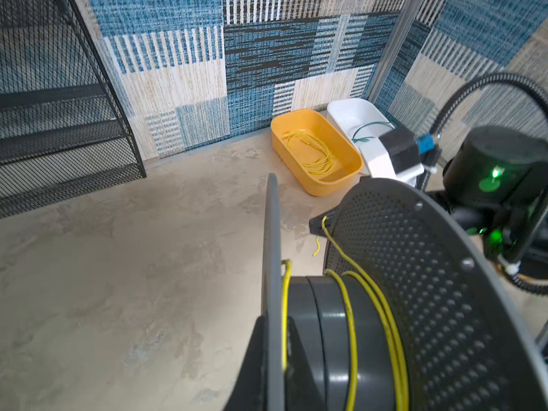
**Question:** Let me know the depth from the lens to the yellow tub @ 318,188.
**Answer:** 531 mm

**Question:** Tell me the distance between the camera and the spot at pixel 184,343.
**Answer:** 380 mm

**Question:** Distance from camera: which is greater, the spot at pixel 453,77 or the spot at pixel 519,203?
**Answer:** the spot at pixel 453,77

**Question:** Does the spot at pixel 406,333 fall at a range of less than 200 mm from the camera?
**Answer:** yep

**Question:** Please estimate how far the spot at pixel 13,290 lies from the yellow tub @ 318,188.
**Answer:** 578 mm

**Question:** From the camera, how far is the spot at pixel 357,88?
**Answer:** 815 mm

